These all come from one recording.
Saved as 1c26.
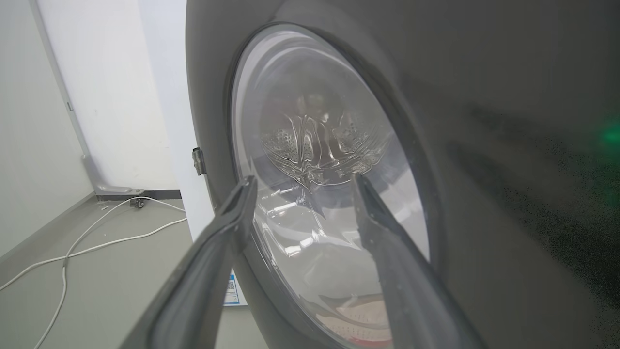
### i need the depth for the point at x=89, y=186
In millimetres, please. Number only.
1036

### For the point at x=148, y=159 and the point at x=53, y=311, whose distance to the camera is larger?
point at x=148, y=159

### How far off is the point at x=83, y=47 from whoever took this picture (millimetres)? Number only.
830

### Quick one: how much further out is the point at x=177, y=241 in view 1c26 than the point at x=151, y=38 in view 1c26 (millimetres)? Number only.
533

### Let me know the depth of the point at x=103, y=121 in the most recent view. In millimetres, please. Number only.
954

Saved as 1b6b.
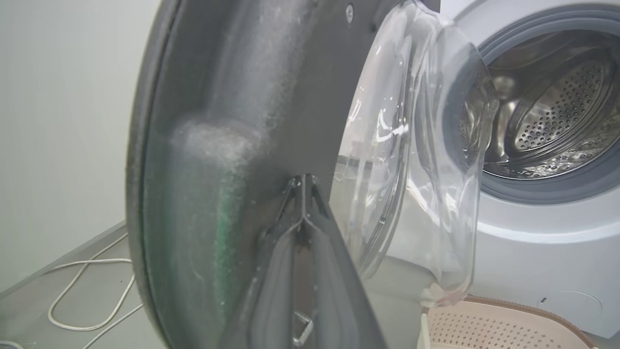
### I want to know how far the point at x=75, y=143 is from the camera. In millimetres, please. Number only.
615

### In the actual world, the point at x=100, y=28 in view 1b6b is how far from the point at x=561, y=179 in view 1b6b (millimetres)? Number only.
1065

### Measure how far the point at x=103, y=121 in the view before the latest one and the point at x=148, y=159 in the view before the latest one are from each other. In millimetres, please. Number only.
225

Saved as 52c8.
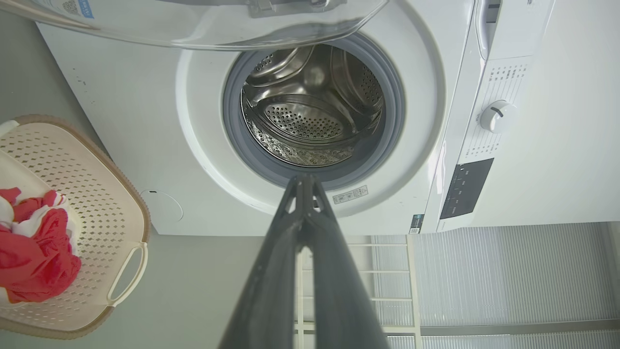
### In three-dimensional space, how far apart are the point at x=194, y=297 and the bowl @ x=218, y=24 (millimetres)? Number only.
897

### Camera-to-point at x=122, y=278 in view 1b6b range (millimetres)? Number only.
681

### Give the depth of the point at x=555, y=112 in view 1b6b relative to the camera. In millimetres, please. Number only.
646

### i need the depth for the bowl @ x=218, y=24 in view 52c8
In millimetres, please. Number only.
376

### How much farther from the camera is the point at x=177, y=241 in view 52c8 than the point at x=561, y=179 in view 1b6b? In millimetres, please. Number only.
340

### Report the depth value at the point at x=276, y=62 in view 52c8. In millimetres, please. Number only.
744

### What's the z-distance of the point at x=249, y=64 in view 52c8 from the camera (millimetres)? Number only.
413

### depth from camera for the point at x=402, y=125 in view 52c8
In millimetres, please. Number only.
452

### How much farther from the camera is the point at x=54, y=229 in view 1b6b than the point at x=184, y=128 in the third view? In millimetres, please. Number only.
206

